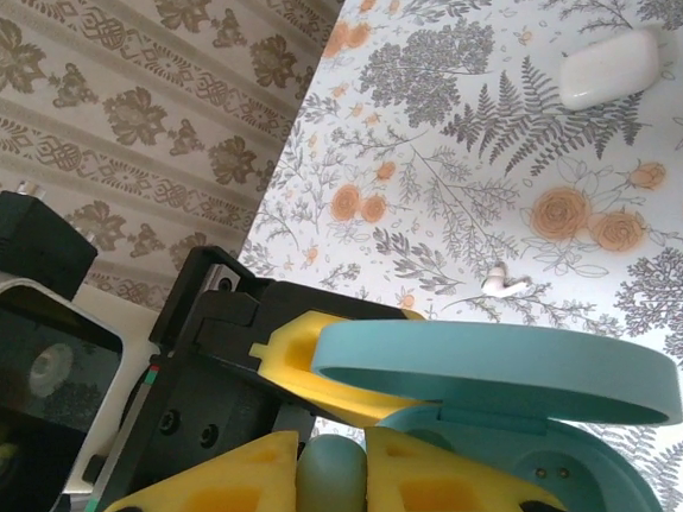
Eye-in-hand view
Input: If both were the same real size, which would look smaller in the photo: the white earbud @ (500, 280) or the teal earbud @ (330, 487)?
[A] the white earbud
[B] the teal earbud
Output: A
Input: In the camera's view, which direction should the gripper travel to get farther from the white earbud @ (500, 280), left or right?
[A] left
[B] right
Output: A
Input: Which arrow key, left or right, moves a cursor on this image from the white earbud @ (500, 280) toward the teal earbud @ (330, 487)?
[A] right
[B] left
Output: B
